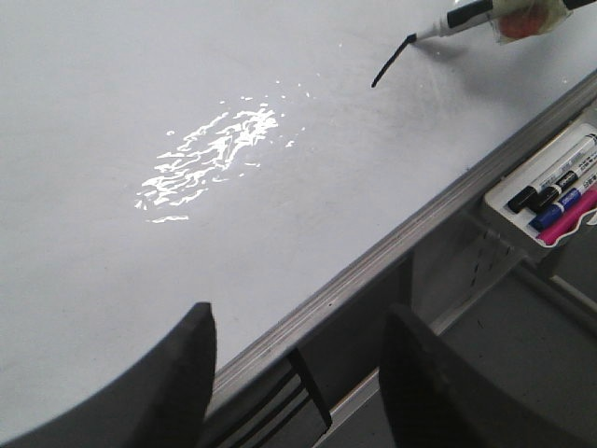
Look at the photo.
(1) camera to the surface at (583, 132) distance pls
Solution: Approximately 0.535 meters.
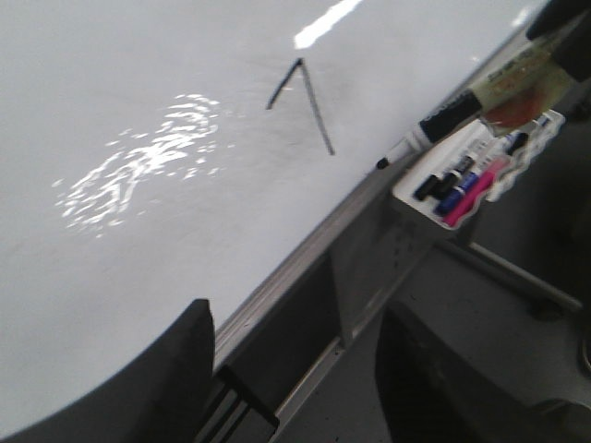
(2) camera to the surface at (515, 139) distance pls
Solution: Approximately 0.556 meters.
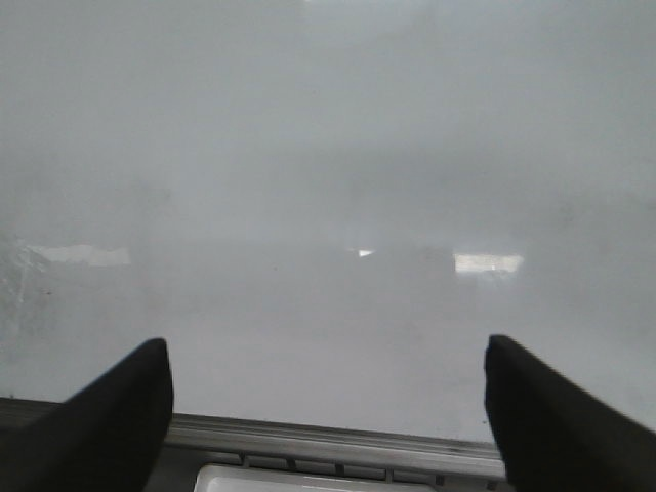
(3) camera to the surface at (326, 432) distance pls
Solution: Approximately 0.292 meters.
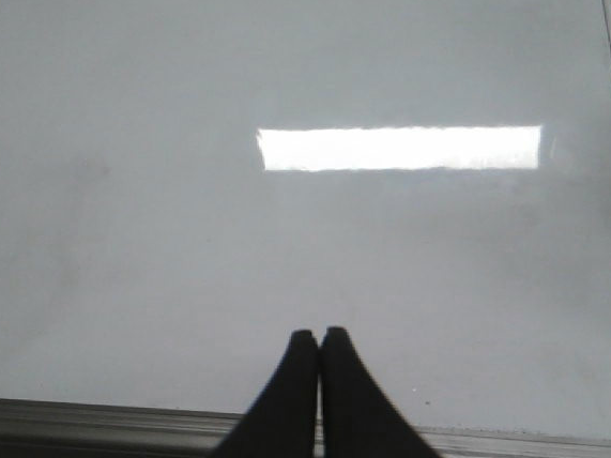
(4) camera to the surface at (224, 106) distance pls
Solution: Approximately 0.329 meters.
